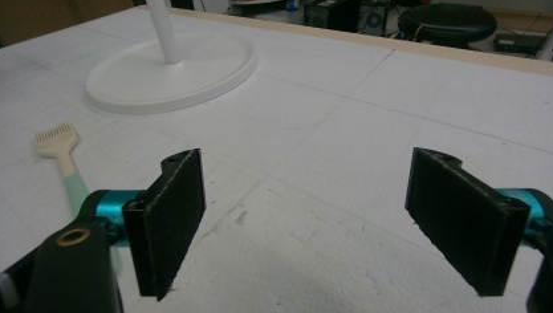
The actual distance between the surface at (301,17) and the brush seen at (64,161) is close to 1879 mm.
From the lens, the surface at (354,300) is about 138 mm away.
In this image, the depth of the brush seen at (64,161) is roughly 238 mm.
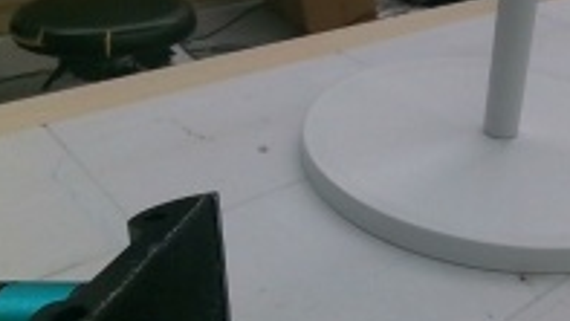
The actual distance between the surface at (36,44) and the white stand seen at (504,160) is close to 1001 mm.
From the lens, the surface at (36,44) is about 1134 mm away.
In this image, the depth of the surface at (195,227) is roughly 96 mm.
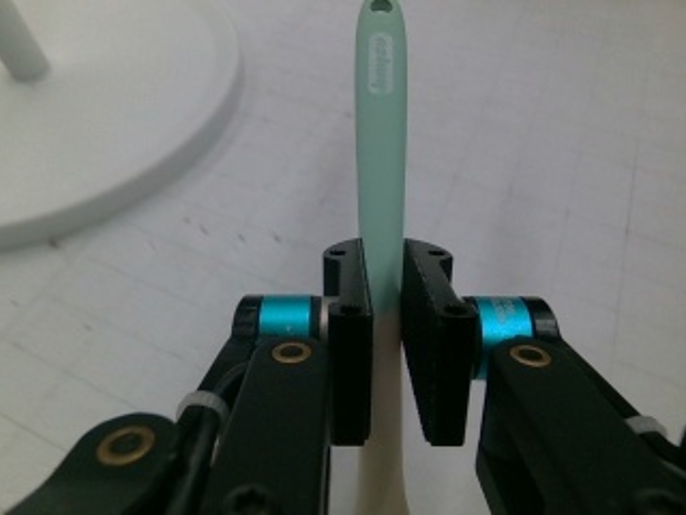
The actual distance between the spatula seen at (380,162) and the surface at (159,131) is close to 133 mm.
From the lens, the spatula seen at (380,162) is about 107 mm away.
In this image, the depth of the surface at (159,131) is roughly 201 mm.
